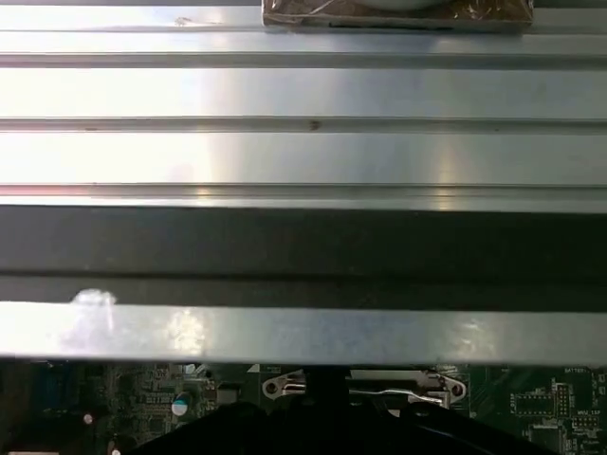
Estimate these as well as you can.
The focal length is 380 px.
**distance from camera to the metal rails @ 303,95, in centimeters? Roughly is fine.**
About 23 centimeters.

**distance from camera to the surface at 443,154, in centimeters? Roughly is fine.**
About 22 centimeters.

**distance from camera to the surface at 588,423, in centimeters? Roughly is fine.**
About 19 centimeters.

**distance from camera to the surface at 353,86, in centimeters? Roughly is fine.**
About 23 centimeters.

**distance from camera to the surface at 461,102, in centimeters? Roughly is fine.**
About 23 centimeters.

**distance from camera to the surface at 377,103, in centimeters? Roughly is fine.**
About 23 centimeters.

